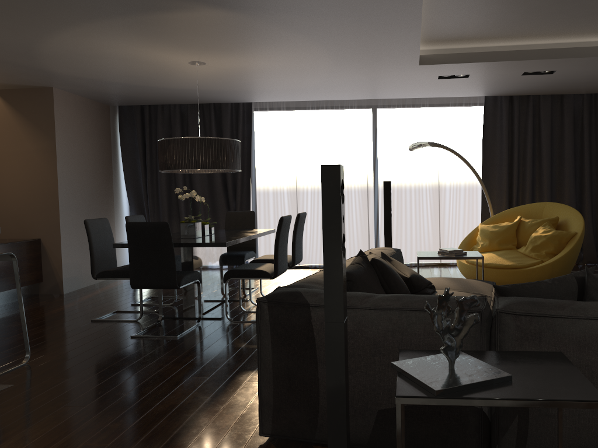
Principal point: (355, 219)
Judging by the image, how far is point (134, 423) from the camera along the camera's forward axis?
104 inches

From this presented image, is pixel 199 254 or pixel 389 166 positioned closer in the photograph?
pixel 199 254

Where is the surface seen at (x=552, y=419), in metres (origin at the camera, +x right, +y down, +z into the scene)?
(0.77, 0.78, 2.01)

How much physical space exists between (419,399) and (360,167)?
6.51 m

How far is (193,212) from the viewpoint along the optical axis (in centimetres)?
781

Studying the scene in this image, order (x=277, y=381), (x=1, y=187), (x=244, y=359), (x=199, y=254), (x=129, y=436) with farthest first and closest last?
1. (x=1, y=187)
2. (x=199, y=254)
3. (x=244, y=359)
4. (x=129, y=436)
5. (x=277, y=381)

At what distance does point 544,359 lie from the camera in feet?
5.97

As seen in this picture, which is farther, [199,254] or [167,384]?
[199,254]

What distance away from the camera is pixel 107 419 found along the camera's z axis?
2699 millimetres

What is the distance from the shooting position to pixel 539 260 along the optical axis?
5398 millimetres

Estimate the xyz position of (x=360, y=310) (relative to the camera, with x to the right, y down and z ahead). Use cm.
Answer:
(2, 40, 226)

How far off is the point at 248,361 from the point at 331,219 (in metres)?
2.09

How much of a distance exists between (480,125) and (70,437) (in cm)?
671

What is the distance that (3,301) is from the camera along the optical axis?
5.73 meters

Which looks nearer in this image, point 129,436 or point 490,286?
point 129,436

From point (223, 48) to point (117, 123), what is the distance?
12.7 ft

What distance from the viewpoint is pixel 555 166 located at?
7.60 m

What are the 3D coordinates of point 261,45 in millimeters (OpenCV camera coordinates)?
(-843, -1555, 4610)

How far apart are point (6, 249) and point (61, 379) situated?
320 cm

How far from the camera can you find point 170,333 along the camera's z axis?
4376mm

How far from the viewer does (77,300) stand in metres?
5.85

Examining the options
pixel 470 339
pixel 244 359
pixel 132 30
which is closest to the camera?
pixel 470 339

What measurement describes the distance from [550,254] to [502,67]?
6.85ft
